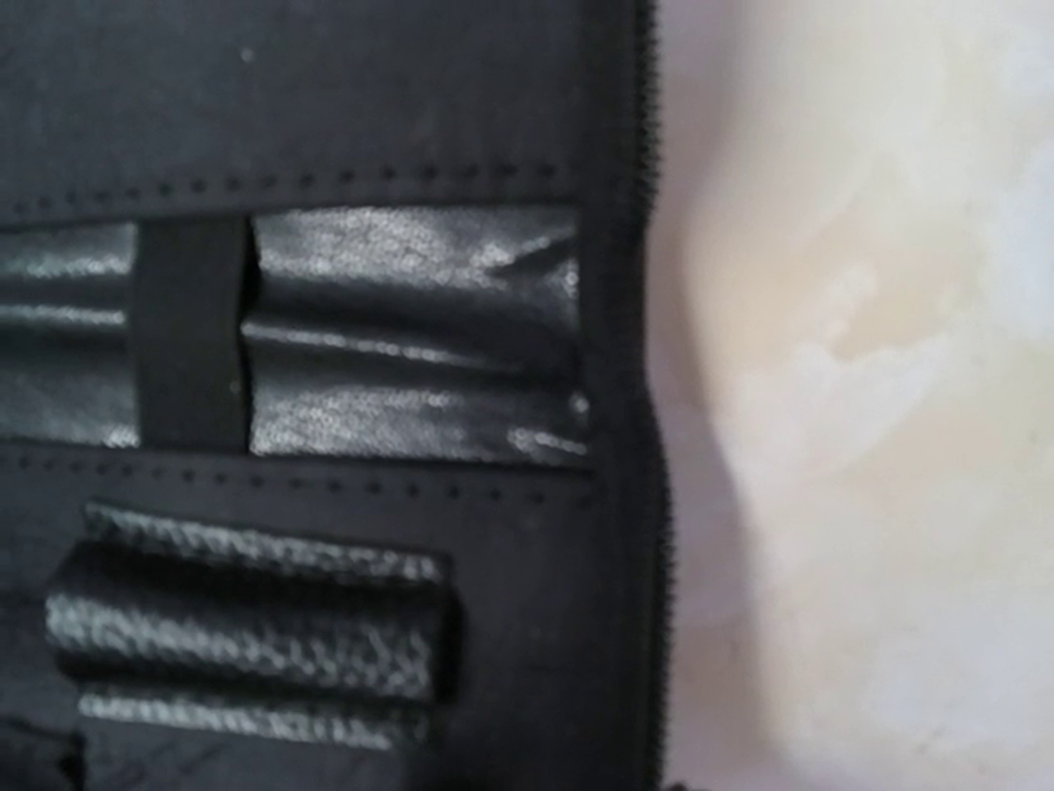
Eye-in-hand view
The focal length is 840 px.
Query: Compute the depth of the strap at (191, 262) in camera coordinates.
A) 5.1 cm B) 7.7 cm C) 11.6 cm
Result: C
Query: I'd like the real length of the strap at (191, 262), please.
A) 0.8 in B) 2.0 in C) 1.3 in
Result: C
